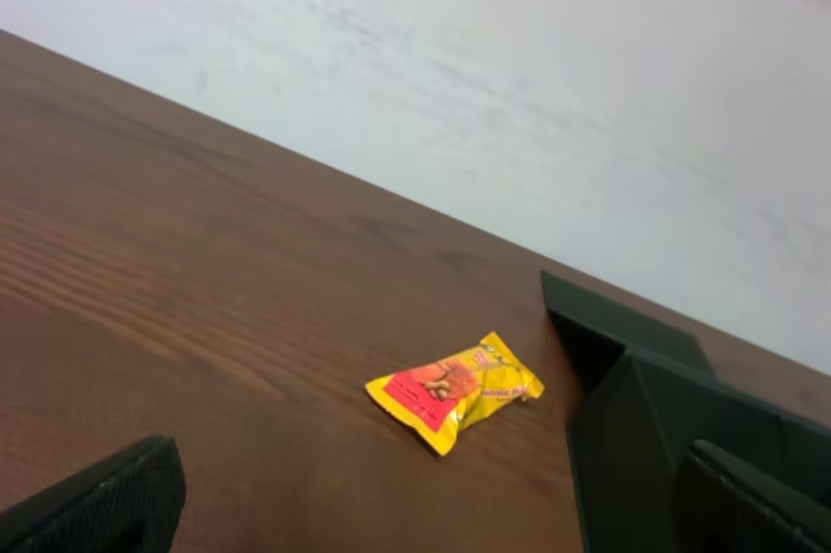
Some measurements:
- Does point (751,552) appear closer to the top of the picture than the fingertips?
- No
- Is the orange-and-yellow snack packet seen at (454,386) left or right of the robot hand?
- Right
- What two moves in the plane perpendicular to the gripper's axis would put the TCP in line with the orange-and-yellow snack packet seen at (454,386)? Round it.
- Right: 0.02 meters; down: 0.13 meters
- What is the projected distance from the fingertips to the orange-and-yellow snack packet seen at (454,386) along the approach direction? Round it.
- 0.20 meters
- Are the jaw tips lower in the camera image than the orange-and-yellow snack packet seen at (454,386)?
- Yes
